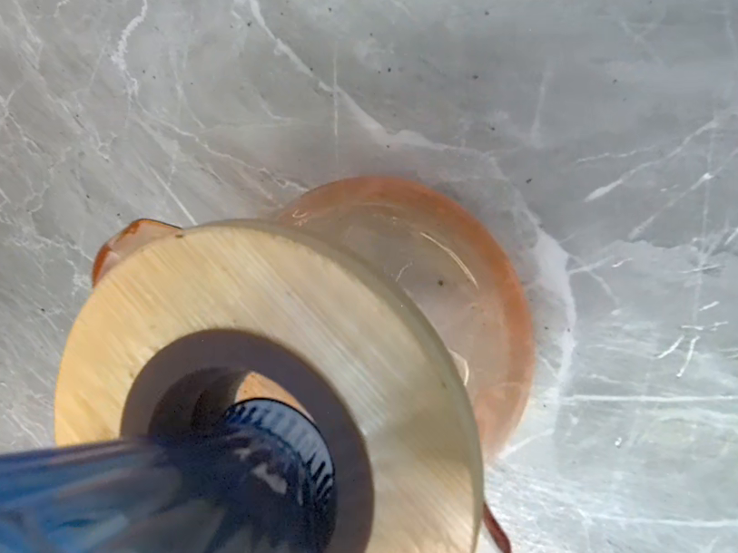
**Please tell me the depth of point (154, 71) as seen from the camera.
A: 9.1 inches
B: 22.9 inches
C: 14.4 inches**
A

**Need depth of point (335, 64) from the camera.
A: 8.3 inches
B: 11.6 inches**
A

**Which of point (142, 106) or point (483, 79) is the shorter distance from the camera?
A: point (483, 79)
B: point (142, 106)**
A

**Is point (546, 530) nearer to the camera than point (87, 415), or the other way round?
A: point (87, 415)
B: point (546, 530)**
A

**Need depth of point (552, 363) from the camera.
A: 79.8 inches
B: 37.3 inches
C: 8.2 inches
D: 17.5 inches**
C

